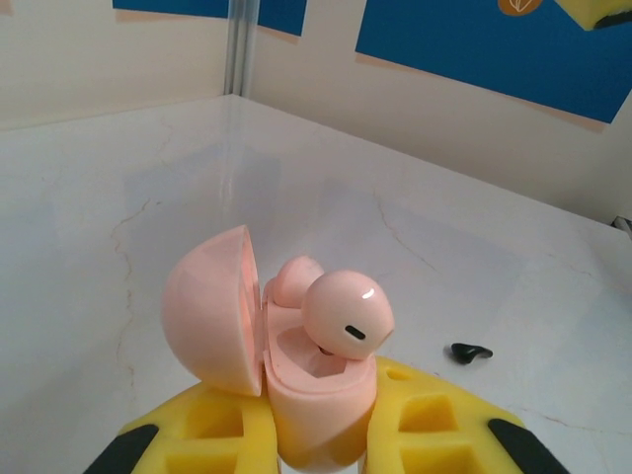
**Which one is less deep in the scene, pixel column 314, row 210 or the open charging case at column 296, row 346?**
The open charging case at column 296, row 346

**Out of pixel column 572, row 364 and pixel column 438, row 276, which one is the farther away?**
Pixel column 438, row 276

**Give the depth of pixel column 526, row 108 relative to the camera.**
~24 inches

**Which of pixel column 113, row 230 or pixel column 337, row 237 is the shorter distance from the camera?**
Pixel column 113, row 230

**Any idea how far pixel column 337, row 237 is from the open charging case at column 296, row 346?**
~12 inches

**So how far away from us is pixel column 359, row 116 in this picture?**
~28 inches

